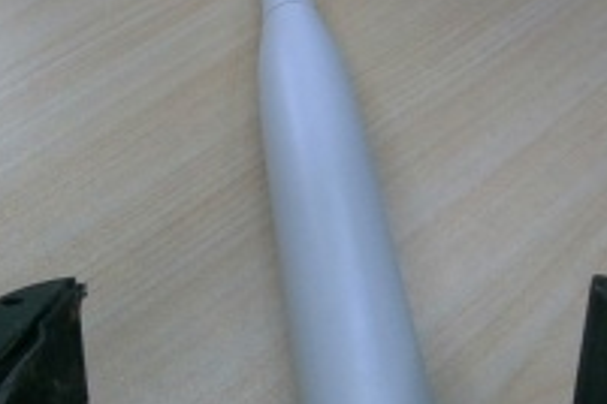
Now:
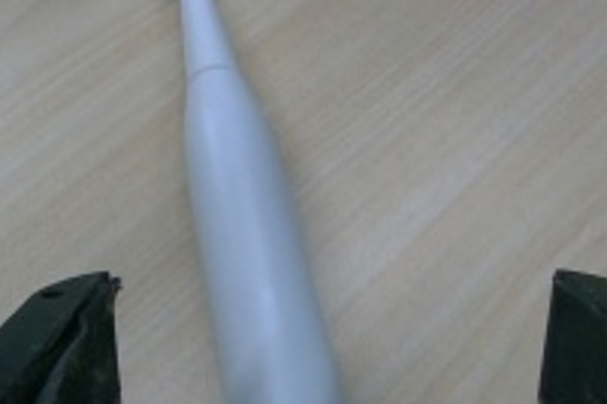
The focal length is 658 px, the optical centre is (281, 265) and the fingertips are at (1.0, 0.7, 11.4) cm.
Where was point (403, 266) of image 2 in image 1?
[470, 205]
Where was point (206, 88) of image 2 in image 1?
[284, 24]
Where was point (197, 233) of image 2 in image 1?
[267, 169]
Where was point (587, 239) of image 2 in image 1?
out of view
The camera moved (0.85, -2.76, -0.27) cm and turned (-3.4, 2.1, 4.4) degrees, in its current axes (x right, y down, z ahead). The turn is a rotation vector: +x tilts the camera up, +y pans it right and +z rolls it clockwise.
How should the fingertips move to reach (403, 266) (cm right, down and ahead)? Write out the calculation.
Match in image 1: (470, 205)
Lens distortion: small
Corrected for the turn = (470, 205) rotated by (3.4, -2.1, -4.4) degrees = (439, 153)
Shift in y = 153 - 266 = -113 px
Pixels from centre = 153 - 265 = -112 px
Depth = (focal length * move down - pixels from centre * move ahead) / shift = (658 * (-2.76) - (-112) * (-0.27)) / (-113) = (-1816.08 - 30.24) / (-113) = -1846.32 / (-113) = 16.3 cm
Right of the camera = (x - centre x) * depth / focal length = (403 - 281) * 16.3 / 658 = 3.0 cm
Down from the camera = (y - centre y) * depth / focal length = (266 - 265) * 16.3 / 658 = 0.0 cm
Offset = (right, down, depth) - fingertips = (3.0, 0.0, 16.3) - (1.0, 0.7, 11.4) = (2.0, -0.7, 4.9) cm
Would closing now pinch that exact spot? no
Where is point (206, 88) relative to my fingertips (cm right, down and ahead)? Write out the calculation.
Match in image 1: (284, 24)
Lens distortion: small
Corrected for the turn = (284, 24) rotated by (3.4, -2.1, -4.4) degrees = (239, -20)
Shift in y = -20 - 88 = -108 px
Pixels from centre = -20 - 265 = -285 px
Depth = (focal length * move down - pixels from centre * move ahead) / shift = (658 * (-2.76) - (-285) * (-0.27)) / (-108) = (-1816.08 - 76.95) / (-108) = -1893.03 / (-108) = 17.5 cm
Right of the camera = (x - centre x) * depth / focal length = (206 - 281) * 17.5 / 658 = -2.0 cm
Down from the camera = (y - centre y) * depth / focal length = (88 - 265) * 17.5 / 658 = -4.7 cm
Offset = (right, down, depth) - fingertips = (-2.0, -4.7, 17.5) - (1.0, 0.7, 11.4) = (-3.0, -5.4, 6.1) cm
Would closing now pinch that exact spot? no
